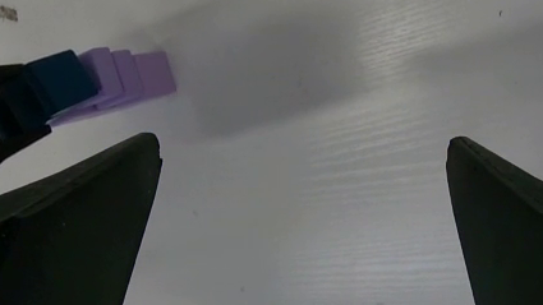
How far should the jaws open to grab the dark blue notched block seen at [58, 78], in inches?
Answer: Somewhere near 1.1 in.
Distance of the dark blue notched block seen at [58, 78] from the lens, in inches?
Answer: Estimated at 10.6 in.
